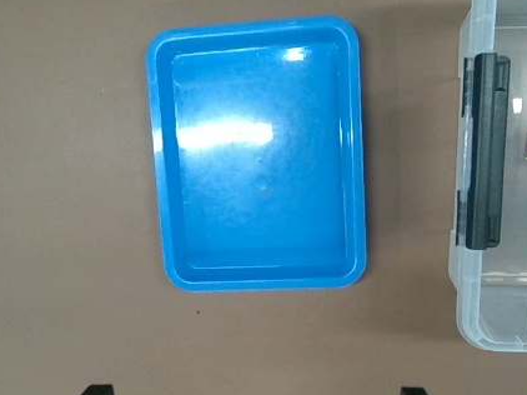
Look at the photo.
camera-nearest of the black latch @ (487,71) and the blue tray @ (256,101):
The black latch
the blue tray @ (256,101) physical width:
26 centimetres
